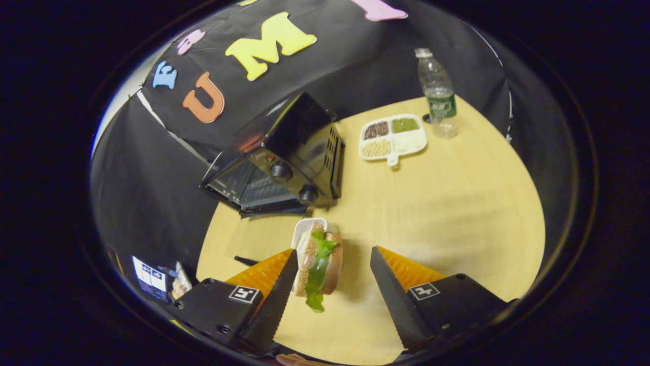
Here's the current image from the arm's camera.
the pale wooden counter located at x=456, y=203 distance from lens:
200mm.
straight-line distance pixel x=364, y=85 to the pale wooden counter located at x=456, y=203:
529mm.
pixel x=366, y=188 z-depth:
319mm.
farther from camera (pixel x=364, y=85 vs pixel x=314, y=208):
Pixel x=364, y=85.
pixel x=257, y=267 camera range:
102mm.
